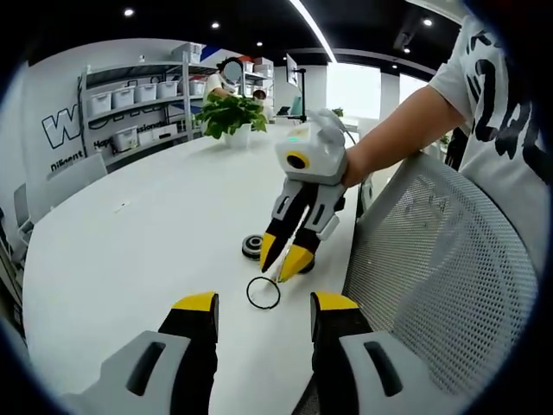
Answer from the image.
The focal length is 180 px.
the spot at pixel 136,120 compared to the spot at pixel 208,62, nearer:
spot at pixel 136,120
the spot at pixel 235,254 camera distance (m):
0.28
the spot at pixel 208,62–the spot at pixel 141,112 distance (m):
1.74
